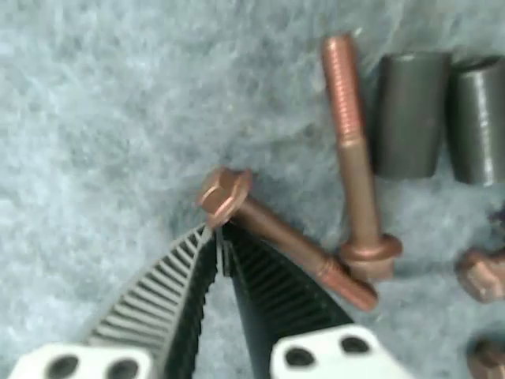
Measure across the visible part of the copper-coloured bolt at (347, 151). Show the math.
Actual size ≈ 7.4 cm
Endpoints: (322, 47), (378, 279)
Size in the image = √((378 − 322)² + (279 − 47)²) = 239 px
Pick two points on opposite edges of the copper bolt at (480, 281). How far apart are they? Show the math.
Actual size ≈ 1.8 cm
Endpoints: (480, 249), (480, 302)
Size in the image = 302 − 249 = 53 px
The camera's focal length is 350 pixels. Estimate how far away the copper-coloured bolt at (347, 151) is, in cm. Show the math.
Distance from the camera = focal length × actual size ÷ size in the image = 350 × 7.4 ÷ 239 = 10.8 cm
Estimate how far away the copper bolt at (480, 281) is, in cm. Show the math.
Distance from the camera = focal length × actual size ÷ size in the image = 350 × 1.8 ÷ 53 = 11.9 cm
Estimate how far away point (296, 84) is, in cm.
10.7
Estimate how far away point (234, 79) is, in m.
0.106
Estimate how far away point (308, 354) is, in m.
0.073
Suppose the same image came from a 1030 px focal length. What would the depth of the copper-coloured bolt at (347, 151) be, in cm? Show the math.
Distance from the camera = focal length × actual size ÷ size in the image = 1030 × 7.4 ÷ 239 = 31.9 cm
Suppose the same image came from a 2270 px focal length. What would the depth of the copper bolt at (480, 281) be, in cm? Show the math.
Distance from the camera = focal length × actual size ÷ size in the image = 2270 × 1.8 ÷ 53 = 77.1 cm
